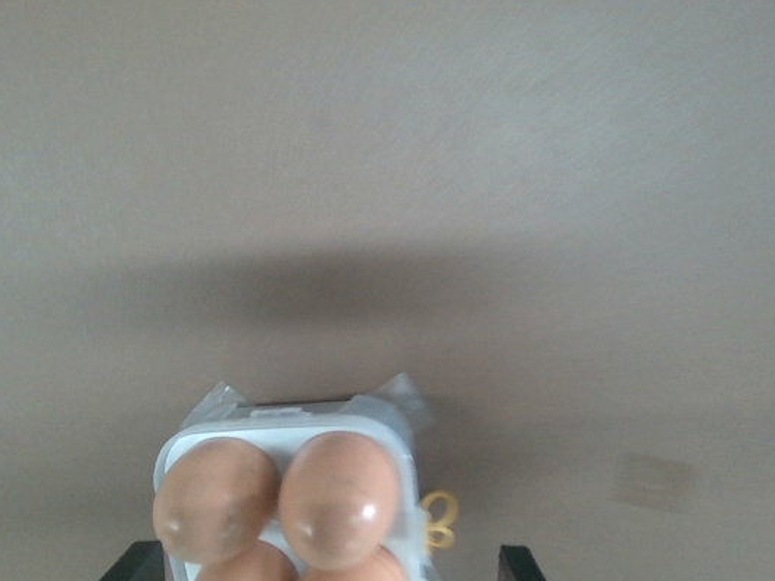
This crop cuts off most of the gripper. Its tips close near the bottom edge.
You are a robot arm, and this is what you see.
How far are the gripper fingertips from the white tray at (177,456), in centimetres? Tell me briefly.
8.3cm.
